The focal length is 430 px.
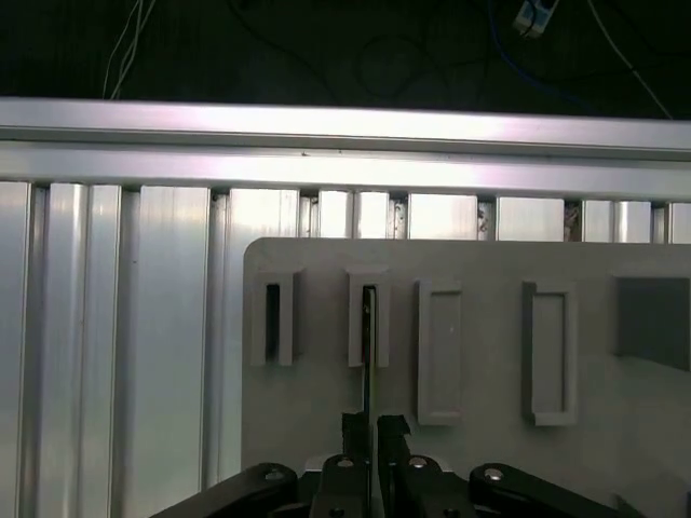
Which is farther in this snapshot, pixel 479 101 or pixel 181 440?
pixel 479 101

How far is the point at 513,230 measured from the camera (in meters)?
0.191

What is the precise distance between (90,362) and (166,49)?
1.044 m

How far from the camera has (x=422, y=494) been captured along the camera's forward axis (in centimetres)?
9.3

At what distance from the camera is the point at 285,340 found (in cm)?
15.9

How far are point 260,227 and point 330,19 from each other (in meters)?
1.005

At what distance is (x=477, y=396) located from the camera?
0.182 m

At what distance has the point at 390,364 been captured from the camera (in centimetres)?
18.1

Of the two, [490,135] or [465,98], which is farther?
[465,98]

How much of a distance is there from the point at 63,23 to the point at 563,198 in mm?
1256

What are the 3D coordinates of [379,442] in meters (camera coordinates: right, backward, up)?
(0.012, -0.141, -0.059)

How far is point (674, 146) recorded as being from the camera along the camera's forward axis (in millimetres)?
193

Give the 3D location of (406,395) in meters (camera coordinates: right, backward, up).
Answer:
(0.027, -0.181, -0.055)

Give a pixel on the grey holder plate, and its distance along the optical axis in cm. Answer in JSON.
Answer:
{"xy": [605, 433], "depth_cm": 18.3}

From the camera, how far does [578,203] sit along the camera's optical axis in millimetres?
195

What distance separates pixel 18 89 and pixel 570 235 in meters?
1.267

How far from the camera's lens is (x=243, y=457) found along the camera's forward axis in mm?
181
